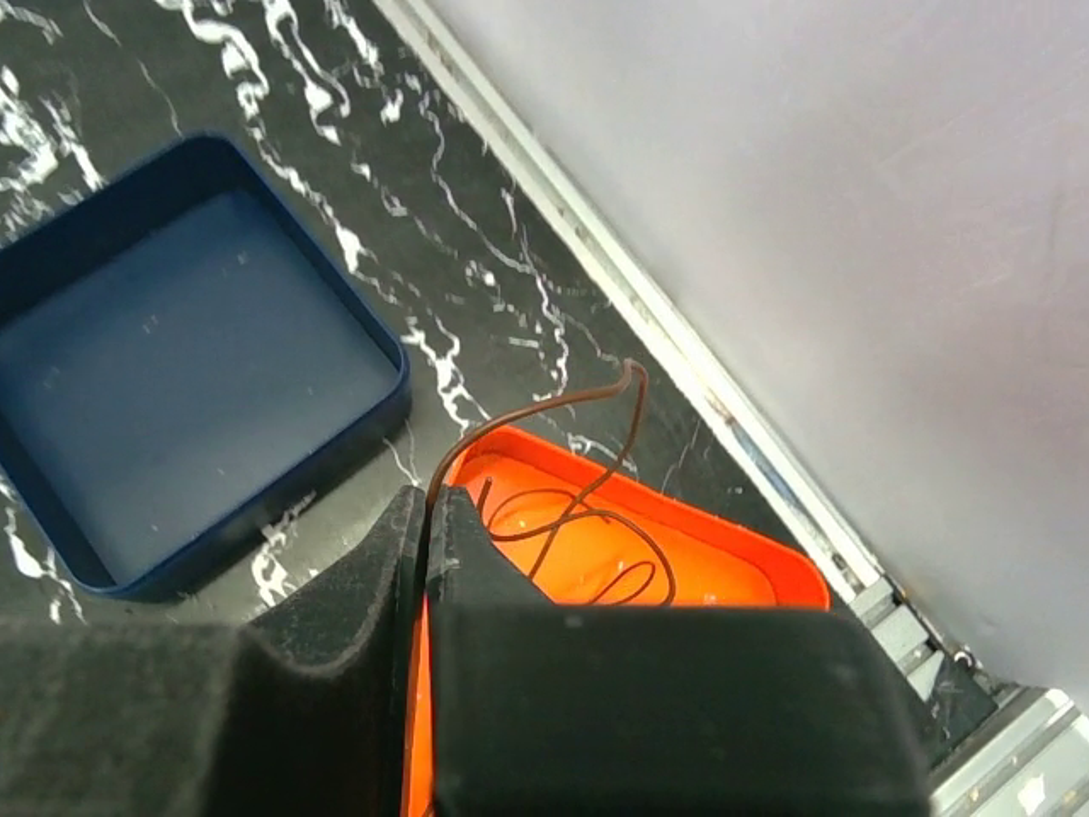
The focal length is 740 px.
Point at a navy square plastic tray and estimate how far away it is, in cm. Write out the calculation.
Pixel: (162, 349)
Endpoints: (72, 207), (273, 517)
Span in the image = sqrt((273 - 72)^2 + (517 - 207)^2) = 369 px
Physical span: about 19.3 cm
Depth = focal length * physical span / span in the image = 740 * 19.3 / 369 = 38.7 cm
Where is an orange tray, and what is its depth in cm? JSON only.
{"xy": [739, 571], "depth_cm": 39.1}
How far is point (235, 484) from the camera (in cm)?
39.0
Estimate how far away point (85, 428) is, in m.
0.39
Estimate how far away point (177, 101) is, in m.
0.46
